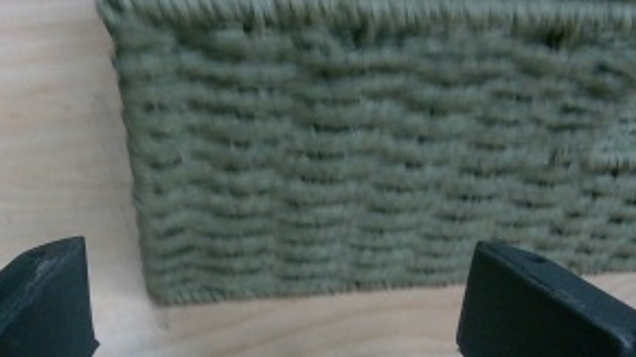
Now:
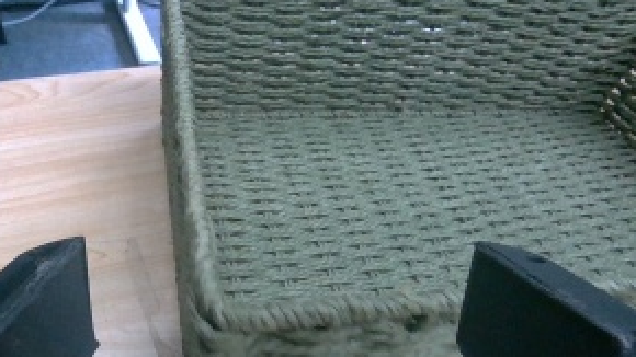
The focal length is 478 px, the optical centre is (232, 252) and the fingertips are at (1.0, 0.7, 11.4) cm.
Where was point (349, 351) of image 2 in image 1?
[284, 83]
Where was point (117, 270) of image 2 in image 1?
[83, 122]
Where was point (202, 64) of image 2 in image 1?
out of view
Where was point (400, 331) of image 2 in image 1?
[336, 47]
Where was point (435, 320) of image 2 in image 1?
[376, 36]
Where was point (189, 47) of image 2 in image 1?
out of view
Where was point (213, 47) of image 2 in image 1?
out of view
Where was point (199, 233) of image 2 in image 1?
out of view
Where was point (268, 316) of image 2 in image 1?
[180, 0]
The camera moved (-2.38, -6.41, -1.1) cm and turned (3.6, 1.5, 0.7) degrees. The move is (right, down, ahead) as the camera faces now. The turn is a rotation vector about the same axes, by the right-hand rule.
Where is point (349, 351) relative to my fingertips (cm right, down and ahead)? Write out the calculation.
Same point in image 1: (284, 83)
Lens distortion: small
Corrected for the turn = (284, 83) rotated by (-3.6, -1.5, -0.7) degrees = (269, 116)
Shift in y = 116 - 351 = -235 px
Pixels from centre = 116 - 252 = -136 px
Depth = (focal length * move down - pixels from centre * move ahead) / shift = (478 * (-6.41) - (-136) * (-1.1)) / (-235) = (-3063.98 - 149.6) / (-235) = -3213.58 / (-235) = 13.7 cm
Right of the camera = (x - centre x) * depth / focal length = (349 - 232) * 13.7 / 478 = 3.4 cm
Down from the camera = (y - centre y) * depth / focal length = (351 - 252) * 13.7 / 478 = 2.8 cm
Offset = (right, down, depth) - fingertips = (3.4, 2.8, 13.7) - (1.0, 0.7, 11.4) = (2.4, 2.1, 2.3) cm
If I closed now, would that point be between the fingertips? no
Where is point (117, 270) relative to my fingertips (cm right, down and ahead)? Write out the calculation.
Same point in image 1: (83, 122)
Lens distortion: small
Corrected for the turn = (83, 122) rotated by (-3.6, -1.5, -0.7) degrees = (70, 155)
Shift in y = 155 - 270 = -115 px
Pixels from centre = 155 - 252 = -97 px
Depth = (focal length * move down - pixels from centre * move ahead) / shift = (478 * (-6.41) - (-97) * (-1.1)) / (-115) = (-3063.98 - 106.7) / (-115) = -3170.68 / (-115) = 27.6 cm
Right of the camera = (x - centre x) * depth / focal length = (117 - 232) * 27.6 / 478 = -6.6 cm
Down from the camera = (y - centre y) * depth / focal length = (270 - 252) * 27.6 / 478 = 1.0 cm
Offset = (right, down, depth) - fingertips = (-6.6, 1.0, 27.6) - (1.0, 0.7, 11.4) = (-7.6, 0.3, 16.2) cm
If I closed now, would that point be between the fingertips? no
